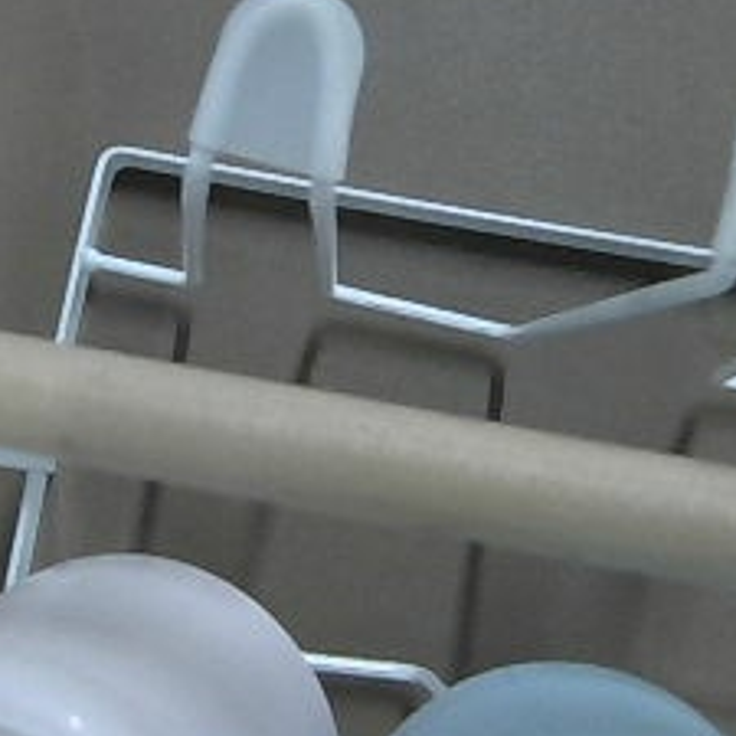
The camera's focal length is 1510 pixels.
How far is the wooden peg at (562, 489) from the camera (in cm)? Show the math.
True size ≈ 1.3 cm
Opposite edges: (551, 555), (572, 439)
Apparent size = √((572 − 551)² + (555 − 439)²) = 118 px
Distance = focal length × true size ÷ apparent size = 1510 × 1.3 ÷ 118 = 16.6 cm
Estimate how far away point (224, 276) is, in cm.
34.9
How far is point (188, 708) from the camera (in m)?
0.195
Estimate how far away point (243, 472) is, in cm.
17.0
